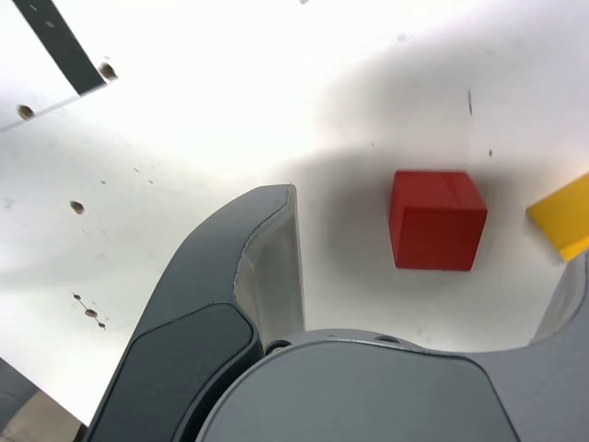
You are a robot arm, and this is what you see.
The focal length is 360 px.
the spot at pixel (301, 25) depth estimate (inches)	7
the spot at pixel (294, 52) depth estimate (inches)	7
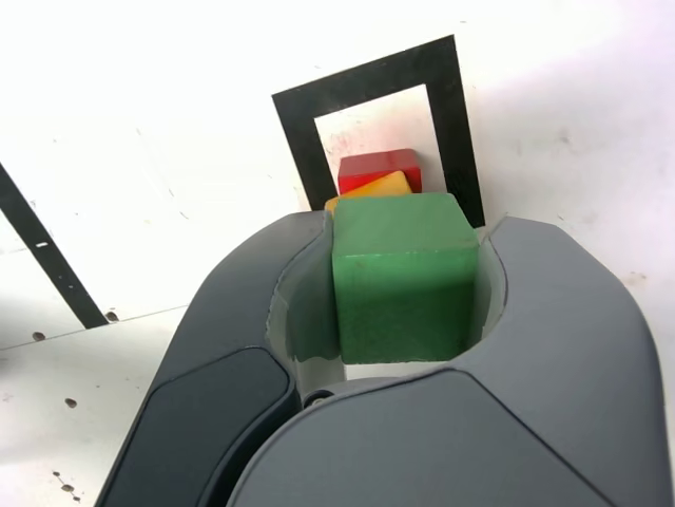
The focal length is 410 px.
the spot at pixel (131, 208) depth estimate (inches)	10
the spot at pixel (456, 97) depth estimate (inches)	9
